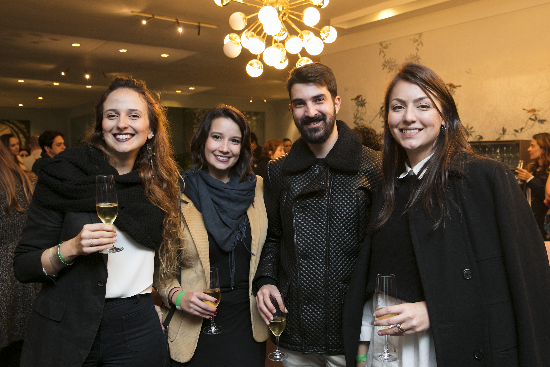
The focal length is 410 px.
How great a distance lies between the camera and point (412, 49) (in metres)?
5.36

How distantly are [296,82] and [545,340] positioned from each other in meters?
1.34

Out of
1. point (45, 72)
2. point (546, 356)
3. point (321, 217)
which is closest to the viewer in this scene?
point (546, 356)

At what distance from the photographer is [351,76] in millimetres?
6109

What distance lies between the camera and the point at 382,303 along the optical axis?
1339mm

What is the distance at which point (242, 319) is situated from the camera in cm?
189

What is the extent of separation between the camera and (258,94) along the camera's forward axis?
13.7 meters

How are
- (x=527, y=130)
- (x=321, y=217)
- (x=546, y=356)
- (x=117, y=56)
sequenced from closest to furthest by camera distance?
(x=546, y=356)
(x=321, y=217)
(x=527, y=130)
(x=117, y=56)

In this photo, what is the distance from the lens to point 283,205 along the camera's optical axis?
1.91 m

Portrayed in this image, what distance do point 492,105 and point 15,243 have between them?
15.6 feet

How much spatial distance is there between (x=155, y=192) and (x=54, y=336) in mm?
649

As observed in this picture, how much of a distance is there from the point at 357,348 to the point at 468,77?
4188mm

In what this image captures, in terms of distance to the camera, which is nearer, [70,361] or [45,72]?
[70,361]

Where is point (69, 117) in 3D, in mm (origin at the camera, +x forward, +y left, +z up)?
(15758, 7822, 2522)

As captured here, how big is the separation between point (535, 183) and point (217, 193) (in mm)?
3568

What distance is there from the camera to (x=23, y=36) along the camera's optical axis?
21.3 feet

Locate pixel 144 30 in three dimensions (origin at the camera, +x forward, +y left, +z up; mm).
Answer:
(6281, 1979, 2324)

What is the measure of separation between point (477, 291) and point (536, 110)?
12.4ft

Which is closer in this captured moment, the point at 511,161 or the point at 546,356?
the point at 546,356

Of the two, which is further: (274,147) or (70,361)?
(274,147)

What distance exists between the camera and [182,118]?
14.0 meters

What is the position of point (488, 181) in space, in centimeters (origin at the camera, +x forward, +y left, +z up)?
(134, -69, 1)

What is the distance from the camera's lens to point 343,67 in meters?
6.26
